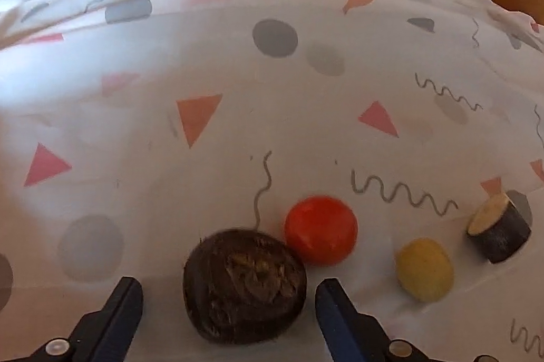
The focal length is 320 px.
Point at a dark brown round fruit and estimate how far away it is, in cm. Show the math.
Position in the image: (244, 280)
Endpoints: (183, 286), (306, 286)
Size in pixels = 306 - 183 = 123 px
Physical size ≈ 4.3 cm
Depth = focal length * physical size / size in pixels = 320 * 4.3 / 123 = 11.2 cm
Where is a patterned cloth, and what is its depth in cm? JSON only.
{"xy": [151, 100], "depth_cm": 16.7}
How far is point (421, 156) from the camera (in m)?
0.16
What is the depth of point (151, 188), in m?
0.14
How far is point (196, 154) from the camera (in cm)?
15.3
